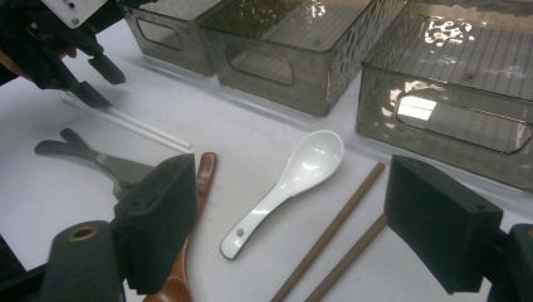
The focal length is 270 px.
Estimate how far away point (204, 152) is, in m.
0.279
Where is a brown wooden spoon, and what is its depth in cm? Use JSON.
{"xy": [172, 287], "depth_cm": 18.5}
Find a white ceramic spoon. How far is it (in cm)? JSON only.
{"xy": [317, 154], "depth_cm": 25.6}
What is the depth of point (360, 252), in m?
0.195
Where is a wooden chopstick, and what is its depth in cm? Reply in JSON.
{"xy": [313, 253], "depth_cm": 19.9}
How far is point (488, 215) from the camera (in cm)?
6.4
